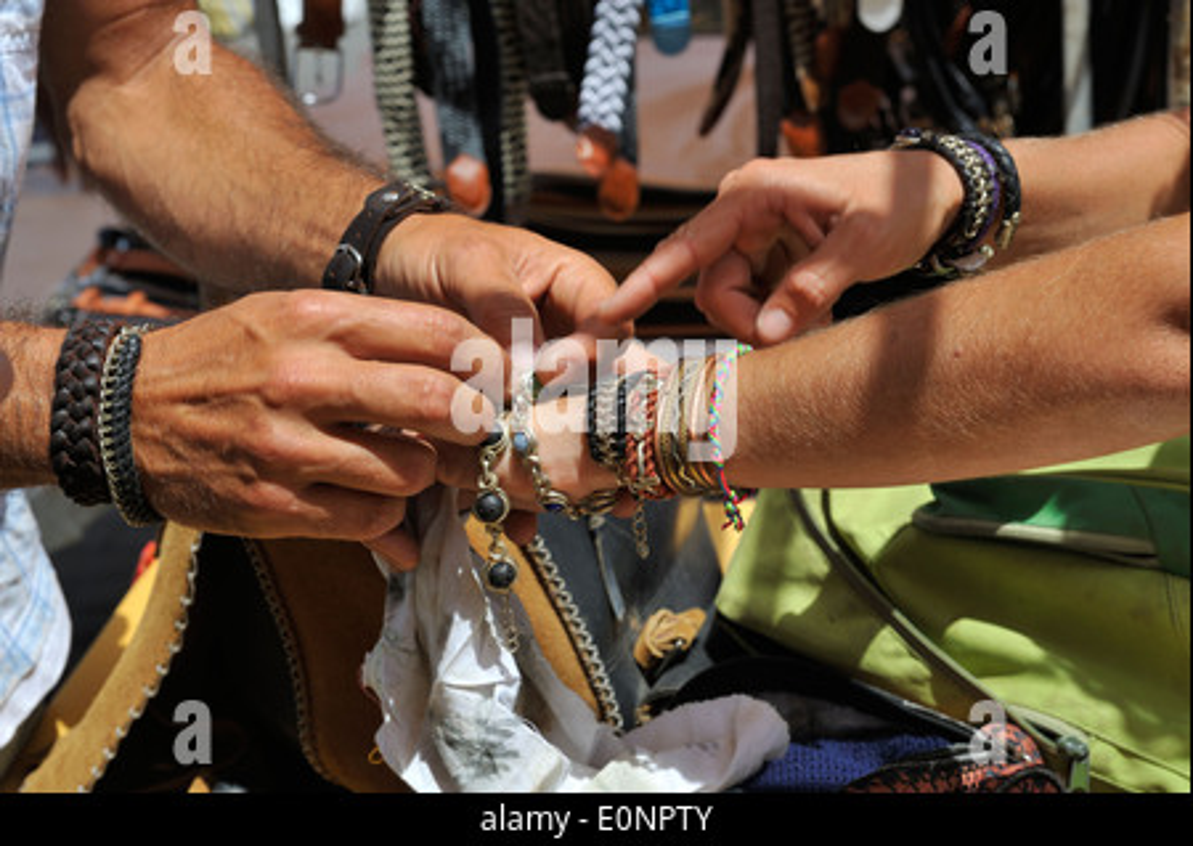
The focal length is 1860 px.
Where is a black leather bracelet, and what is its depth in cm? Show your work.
Position in the image: (123, 428)
Opposite edges: (120, 330), (128, 523)
Apparent size = √((128 − 120)² + (523 − 330)²) = 193 px
Actual size ≈ 6.6 cm
Depth = focal length × actual size ÷ apparent size = 1860 × 6.6 ÷ 193 = 63.6 cm
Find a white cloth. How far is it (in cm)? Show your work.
Position in the image: (523, 698)
Opposite edges: (380, 640), (735, 783)
Apparent size = √((735 − 380)² + (783 − 640)²) = 383 px
Actual size ≈ 13.4 cm
Depth = focal length × actual size ÷ apparent size = 1860 × 13.4 ÷ 383 = 65.1 cm
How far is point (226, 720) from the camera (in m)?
0.802
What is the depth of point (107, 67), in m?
0.820
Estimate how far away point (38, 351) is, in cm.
65.0
